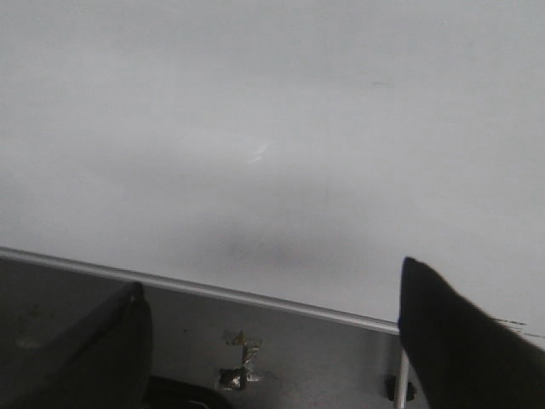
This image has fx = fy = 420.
Along the tool axis, the whiteboard at 278,148 sits beyond the tool tip by 20.3 centimetres.
